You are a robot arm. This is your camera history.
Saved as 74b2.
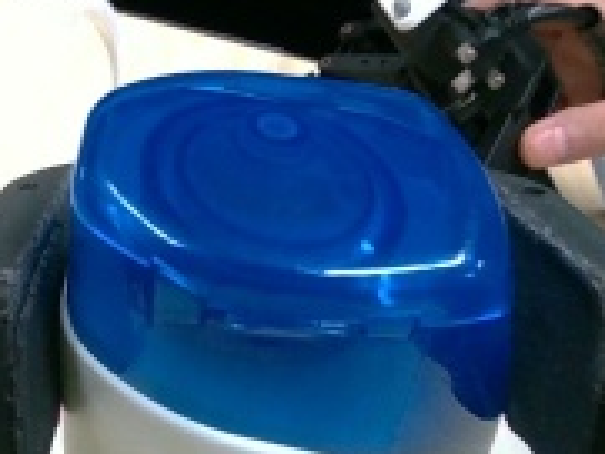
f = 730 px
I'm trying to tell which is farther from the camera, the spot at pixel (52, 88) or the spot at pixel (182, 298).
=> the spot at pixel (52, 88)
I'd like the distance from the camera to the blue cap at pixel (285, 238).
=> around 7.5 centimetres
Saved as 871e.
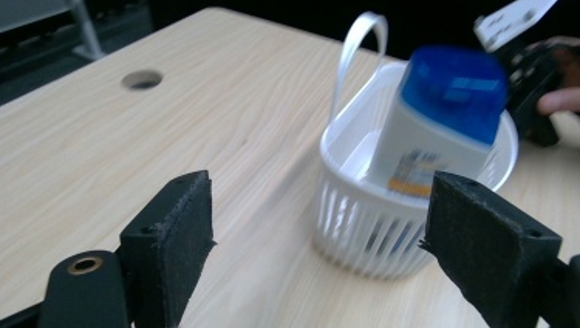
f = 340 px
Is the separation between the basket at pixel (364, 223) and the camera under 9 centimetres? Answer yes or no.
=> no
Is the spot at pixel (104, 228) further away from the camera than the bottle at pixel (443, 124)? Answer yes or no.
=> yes
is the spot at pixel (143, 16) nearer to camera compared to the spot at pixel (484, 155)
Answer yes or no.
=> no
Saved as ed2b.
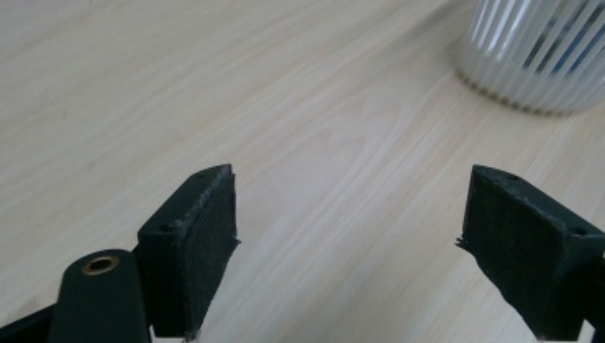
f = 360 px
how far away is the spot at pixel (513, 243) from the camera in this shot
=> around 7.9 centimetres
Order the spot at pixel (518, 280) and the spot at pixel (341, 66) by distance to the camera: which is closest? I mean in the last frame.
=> the spot at pixel (518, 280)
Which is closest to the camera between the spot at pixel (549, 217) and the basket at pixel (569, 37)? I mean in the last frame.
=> the spot at pixel (549, 217)
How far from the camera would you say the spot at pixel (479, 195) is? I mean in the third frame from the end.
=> around 8.6 centimetres
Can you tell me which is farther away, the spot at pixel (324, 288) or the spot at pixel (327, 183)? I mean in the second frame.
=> the spot at pixel (324, 288)
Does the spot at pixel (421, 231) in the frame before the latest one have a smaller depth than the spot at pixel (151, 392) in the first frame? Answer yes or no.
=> no
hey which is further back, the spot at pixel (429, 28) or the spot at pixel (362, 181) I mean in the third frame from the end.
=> the spot at pixel (429, 28)
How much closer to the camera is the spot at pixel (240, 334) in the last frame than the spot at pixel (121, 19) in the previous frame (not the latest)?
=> 183.9 centimetres
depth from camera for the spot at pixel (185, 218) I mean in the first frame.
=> around 7.4 centimetres
